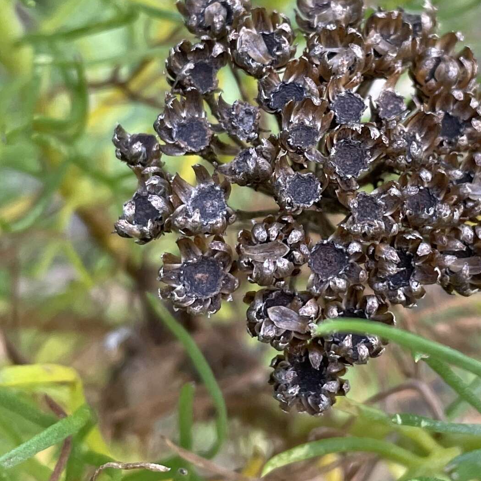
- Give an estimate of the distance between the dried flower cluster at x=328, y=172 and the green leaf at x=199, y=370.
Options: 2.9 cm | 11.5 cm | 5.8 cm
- 2.9 cm
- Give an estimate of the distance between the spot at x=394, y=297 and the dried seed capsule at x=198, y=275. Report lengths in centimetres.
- 1.8 cm
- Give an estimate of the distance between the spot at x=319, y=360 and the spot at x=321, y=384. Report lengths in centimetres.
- 0.3 cm
